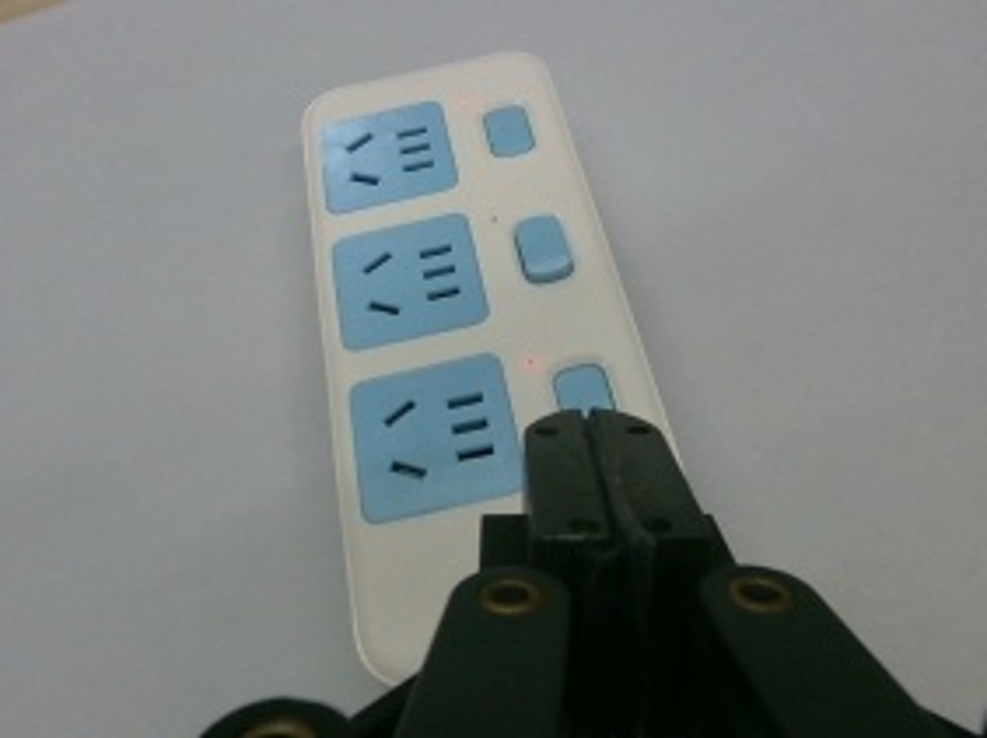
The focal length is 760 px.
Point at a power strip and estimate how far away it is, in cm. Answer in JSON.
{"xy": [481, 334], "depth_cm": 17.3}
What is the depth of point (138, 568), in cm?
18.5
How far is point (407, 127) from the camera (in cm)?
20.6
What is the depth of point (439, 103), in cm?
20.9
